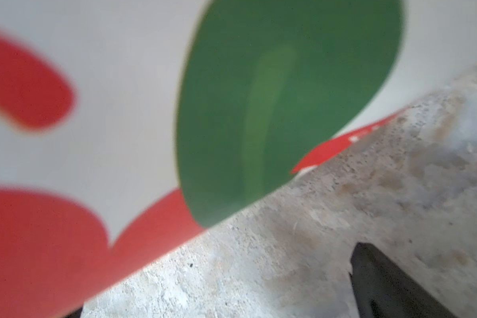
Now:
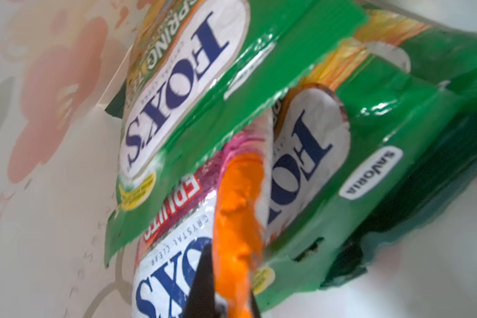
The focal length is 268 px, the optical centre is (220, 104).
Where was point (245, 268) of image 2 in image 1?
moved
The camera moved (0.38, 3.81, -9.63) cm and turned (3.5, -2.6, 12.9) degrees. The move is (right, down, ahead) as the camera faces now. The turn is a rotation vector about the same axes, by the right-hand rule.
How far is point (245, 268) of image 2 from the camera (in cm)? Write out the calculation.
Match in image 1: it moved, so can't triangulate
Estimated depth ≈ 6.9 cm
